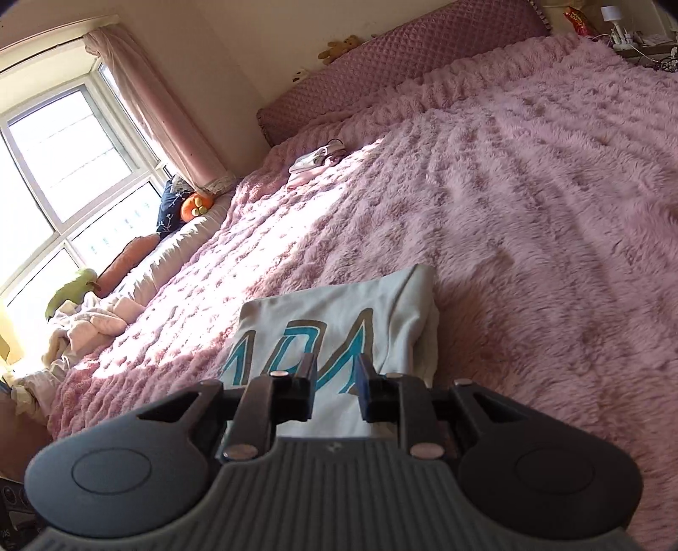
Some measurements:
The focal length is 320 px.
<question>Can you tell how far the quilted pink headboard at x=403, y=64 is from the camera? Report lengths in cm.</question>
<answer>153.2 cm</answer>
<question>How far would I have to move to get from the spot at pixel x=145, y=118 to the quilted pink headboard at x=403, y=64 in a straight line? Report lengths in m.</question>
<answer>1.533 m</answer>
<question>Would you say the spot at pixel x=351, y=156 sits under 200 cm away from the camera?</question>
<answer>Yes</answer>
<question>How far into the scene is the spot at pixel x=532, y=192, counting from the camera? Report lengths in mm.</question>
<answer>320 mm</answer>
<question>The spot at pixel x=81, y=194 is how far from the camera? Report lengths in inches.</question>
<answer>65.3 in</answer>
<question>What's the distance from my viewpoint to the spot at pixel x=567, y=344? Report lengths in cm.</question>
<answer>17.0 cm</answer>
